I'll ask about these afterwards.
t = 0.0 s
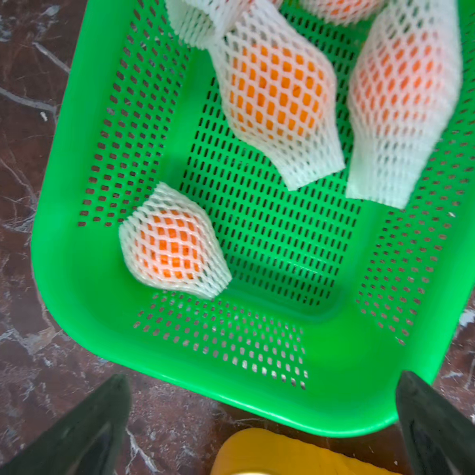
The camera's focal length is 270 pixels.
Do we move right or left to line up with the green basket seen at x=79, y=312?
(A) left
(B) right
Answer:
A
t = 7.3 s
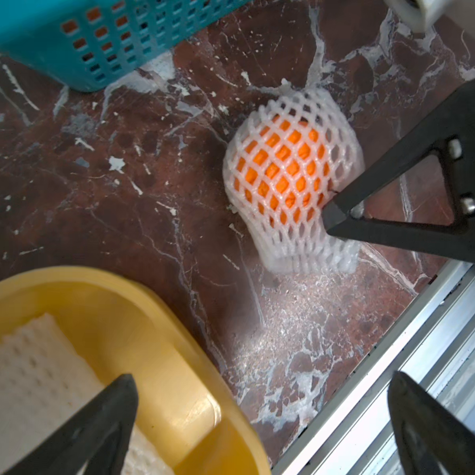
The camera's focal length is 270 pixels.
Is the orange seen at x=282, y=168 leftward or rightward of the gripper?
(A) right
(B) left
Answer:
A
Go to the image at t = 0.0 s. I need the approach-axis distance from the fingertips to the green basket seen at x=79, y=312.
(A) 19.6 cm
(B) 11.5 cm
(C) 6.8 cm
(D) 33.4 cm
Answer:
C
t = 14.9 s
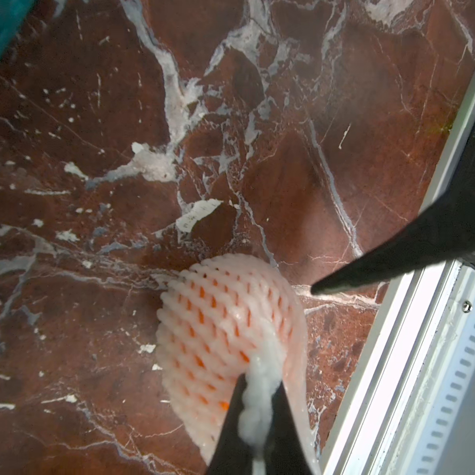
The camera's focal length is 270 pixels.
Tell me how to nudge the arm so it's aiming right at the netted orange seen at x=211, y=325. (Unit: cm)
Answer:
1.8 cm left / 1.7 cm up
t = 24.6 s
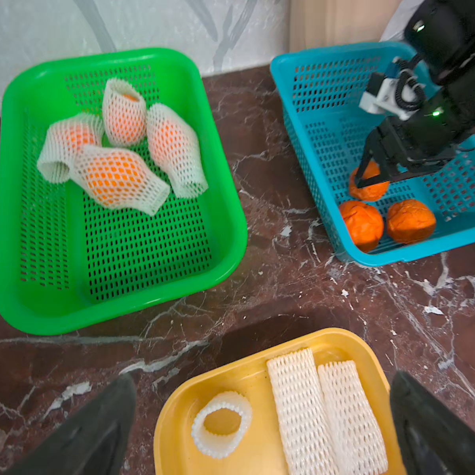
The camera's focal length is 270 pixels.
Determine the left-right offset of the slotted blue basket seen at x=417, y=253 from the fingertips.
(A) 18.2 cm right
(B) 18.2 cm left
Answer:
A
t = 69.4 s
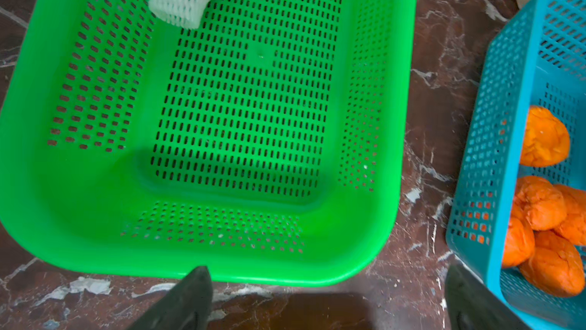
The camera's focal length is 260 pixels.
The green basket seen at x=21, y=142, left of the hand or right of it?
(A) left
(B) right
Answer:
A
